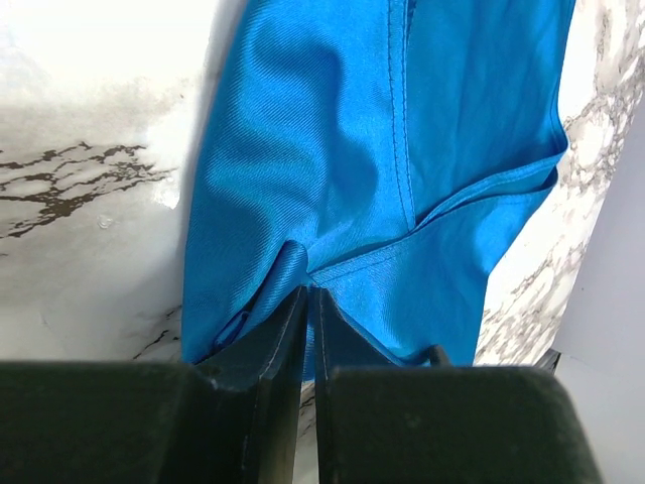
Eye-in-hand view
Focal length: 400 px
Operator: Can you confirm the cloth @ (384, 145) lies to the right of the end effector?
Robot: yes
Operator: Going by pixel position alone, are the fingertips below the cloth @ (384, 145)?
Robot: yes
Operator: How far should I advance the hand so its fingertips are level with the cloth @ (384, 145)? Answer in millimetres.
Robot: roughly 52 millimetres
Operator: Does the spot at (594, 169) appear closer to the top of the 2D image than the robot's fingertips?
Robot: yes
